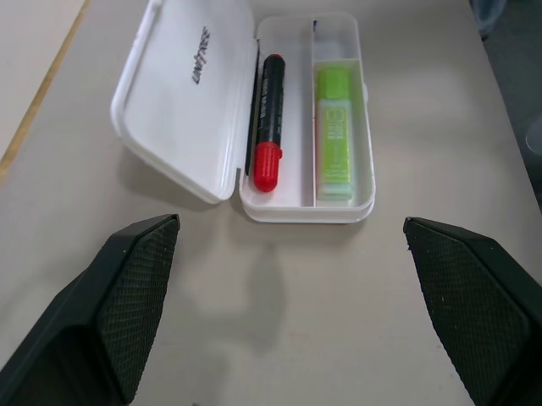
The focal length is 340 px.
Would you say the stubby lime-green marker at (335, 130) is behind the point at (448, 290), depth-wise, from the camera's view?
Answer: yes
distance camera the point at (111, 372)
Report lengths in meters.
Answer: Roughly 0.062 m.
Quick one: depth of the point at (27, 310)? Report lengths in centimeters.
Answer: 20.6 cm, roughly.
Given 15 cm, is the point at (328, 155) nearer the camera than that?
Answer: no
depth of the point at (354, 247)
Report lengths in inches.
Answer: Maybe 8.0 in.
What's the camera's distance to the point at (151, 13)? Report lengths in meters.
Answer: 0.157 m from the camera.
